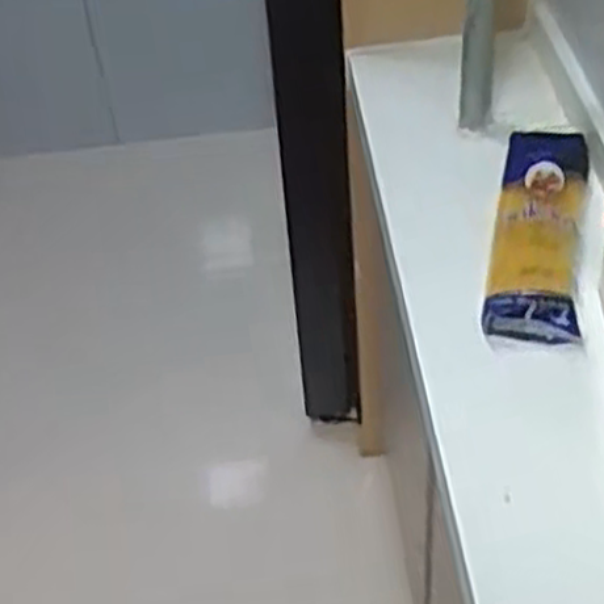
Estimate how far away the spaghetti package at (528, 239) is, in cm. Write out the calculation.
Edges: (539, 132), (531, 344)
Physical size ≈ 20.2 cm
Size in the image = √((539 - 531)² + (344 - 132)²) = 212 px
Focal length ≈ 1020 px
Depth = focal length · physical size / size in the image = 1020 · 20.2 / 212 = 97.2 cm
